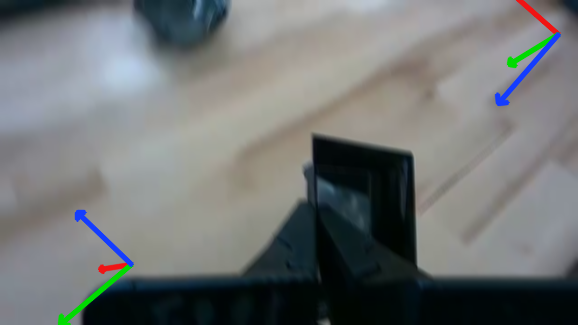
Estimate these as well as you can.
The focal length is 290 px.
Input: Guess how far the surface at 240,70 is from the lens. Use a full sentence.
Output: The depth at the surface at 240,70 is 29.4 cm.
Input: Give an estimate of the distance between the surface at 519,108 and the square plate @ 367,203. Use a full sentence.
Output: Between the surface at 519,108 and the square plate @ 367,203, the distance is 30.0 cm.
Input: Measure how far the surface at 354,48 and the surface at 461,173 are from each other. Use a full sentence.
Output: The straight-line distance between the surface at 354,48 and the surface at 461,173 is 17.7 cm.
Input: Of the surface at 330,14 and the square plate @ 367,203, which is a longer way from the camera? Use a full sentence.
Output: Measured from the camera, the farther of the surface at 330,14 and the square plate @ 367,203 is the surface at 330,14.
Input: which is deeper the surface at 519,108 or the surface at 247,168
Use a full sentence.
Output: Of the surface at 519,108 and the surface at 247,168, the more remote from the camera is the surface at 519,108.
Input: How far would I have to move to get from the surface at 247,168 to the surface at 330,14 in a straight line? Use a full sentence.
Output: The vector from the surface at 247,168 to the surface at 330,14 has a length of 23.2 cm.
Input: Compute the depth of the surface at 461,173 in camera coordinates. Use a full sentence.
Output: The surface at 461,173 lies at roughly 27.2 cm from the camera.
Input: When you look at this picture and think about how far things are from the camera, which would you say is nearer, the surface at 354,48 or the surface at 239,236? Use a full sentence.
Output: Comparing how far the surface at 354,48 and the surface at 239,236 are from the camera, the nearer is the surface at 239,236.
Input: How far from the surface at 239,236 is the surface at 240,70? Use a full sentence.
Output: The segment joining the surface at 240,70 and the surface at 239,236 has a length of 16.7 cm.
